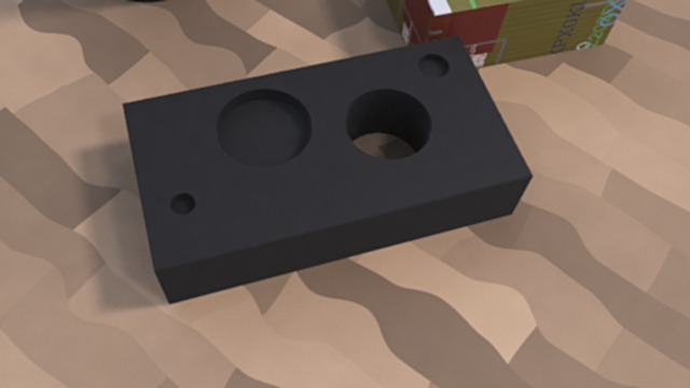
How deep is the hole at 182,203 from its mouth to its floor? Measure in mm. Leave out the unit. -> 4
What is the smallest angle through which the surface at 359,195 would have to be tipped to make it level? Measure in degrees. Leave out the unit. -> 0
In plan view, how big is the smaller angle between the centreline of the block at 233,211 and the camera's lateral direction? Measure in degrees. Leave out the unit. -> 17
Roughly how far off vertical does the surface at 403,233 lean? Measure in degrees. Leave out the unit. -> 0
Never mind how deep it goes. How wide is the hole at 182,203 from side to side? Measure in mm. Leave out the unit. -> 9
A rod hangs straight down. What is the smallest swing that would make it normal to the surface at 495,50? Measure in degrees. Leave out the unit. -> 90
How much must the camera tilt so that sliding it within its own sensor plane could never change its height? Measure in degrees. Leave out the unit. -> 31
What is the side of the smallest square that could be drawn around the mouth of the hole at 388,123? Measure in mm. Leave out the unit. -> 34
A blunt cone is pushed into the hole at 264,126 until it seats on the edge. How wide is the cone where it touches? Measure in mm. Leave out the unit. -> 37
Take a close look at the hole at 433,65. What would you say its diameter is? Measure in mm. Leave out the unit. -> 13
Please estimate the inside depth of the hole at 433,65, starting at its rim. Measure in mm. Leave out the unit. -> 4
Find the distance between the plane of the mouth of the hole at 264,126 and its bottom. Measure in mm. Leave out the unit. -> 7
